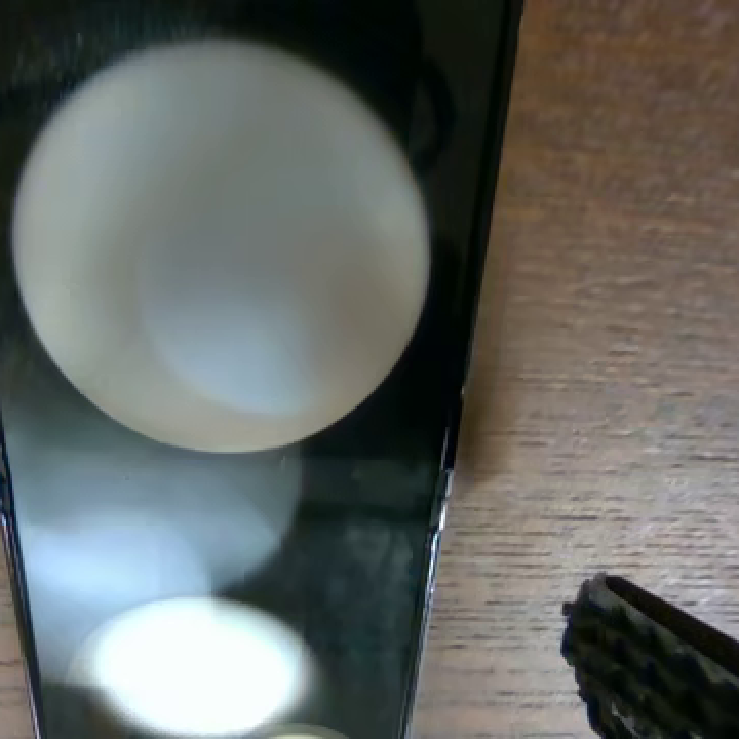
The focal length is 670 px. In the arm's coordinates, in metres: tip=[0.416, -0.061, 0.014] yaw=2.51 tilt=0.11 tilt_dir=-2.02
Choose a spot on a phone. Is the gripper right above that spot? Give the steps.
Phone: pixel (269, 542)
Where the gripper would land: (275, 533)
Gap right in the picture: about -0.001 m
Gap up in the picture: about -0.002 m
Picture right, in the arm's axes = (cos(yaw), sin(yaw)) = (cos(2.51), sin(2.51)) = (-0.807, 0.590)
Picture up, in the arm's axes = (-sin(yaw), cos(yaw)) = (-0.590, -0.807)
Move = gap right * picture right + gap up * picture up = -0.001 * (-0.807, 0.590) + (-0.002) * (-0.590, -0.807) = (0.002, 0.001) m
Target = tip + move = (0.416, -0.061) + (0.002, 0.001) = (0.418, -0.060) m
Length of the move = sqrt(0.002^2 + 0.001^2) = 0.002 m
Lined up (within 0.02 m)? 0.002 < 0.02, so yes
